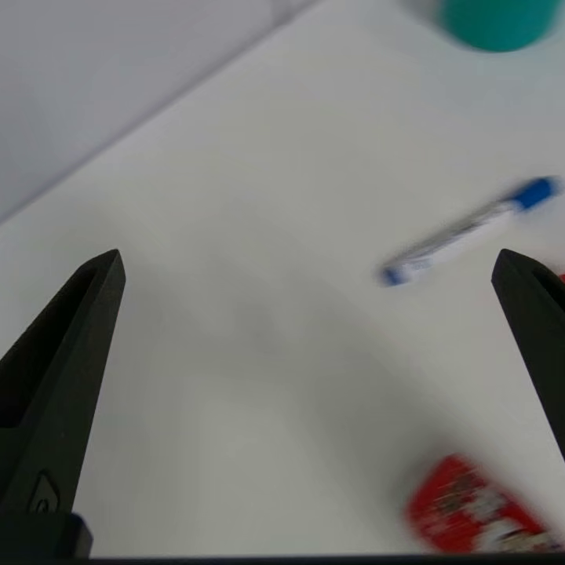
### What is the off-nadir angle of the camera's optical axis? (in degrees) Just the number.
25

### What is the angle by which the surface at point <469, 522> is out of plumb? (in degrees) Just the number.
88

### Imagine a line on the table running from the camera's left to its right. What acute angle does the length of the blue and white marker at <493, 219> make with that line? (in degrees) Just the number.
28

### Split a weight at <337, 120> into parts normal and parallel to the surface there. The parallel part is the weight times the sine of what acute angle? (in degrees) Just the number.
0

